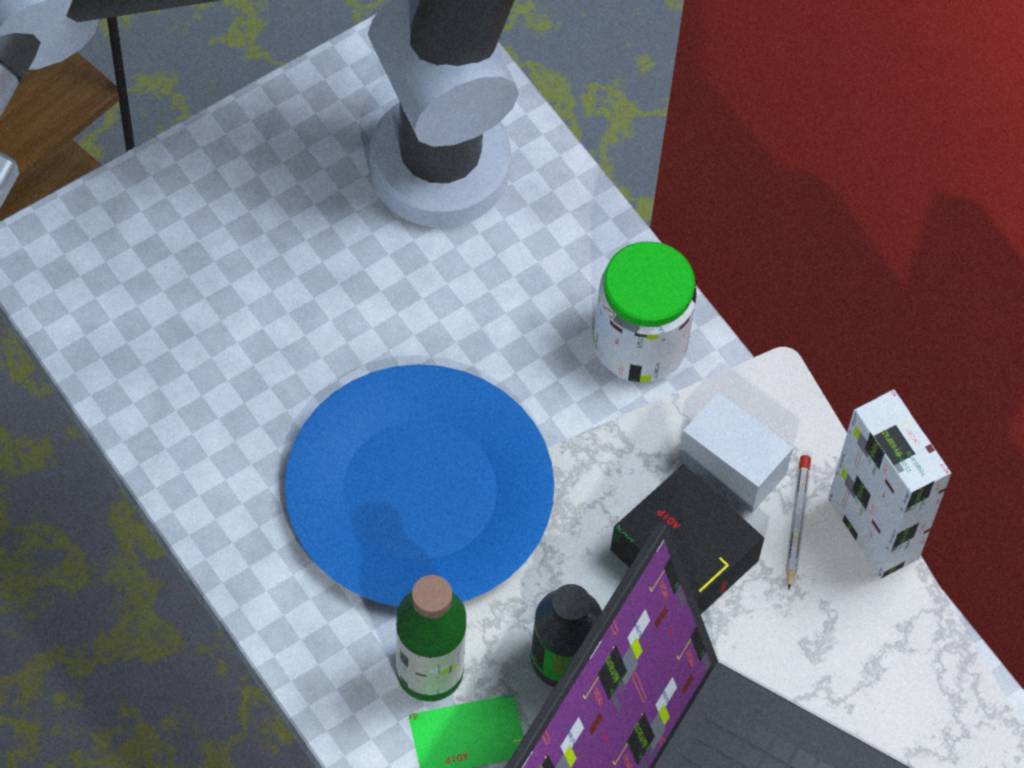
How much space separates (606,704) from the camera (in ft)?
7.650

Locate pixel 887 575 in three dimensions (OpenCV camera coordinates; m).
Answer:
(0.306, 0.156, 2.535)

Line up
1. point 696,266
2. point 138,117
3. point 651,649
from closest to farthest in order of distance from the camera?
point 651,649
point 696,266
point 138,117

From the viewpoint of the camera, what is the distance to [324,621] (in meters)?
2.500

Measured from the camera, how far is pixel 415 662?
2.405 meters

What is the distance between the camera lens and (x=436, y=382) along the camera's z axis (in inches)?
101.87

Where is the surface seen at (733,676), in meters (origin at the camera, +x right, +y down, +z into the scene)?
(0.177, 0.233, 2.478)

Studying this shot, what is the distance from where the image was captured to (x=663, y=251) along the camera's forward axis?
8.330 feet

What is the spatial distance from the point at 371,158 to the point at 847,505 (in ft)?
1.665

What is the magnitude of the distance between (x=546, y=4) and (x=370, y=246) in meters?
1.287

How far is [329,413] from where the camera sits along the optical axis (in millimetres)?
2570

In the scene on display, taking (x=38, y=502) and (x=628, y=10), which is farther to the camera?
(x=628, y=10)

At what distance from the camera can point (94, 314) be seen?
2.620m

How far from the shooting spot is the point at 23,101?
350.2 cm

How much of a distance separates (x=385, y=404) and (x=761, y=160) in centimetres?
75.1

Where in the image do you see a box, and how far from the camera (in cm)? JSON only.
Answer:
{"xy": [888, 483], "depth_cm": 242.1}

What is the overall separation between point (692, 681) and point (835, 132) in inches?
29.47

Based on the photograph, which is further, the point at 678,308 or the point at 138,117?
the point at 138,117
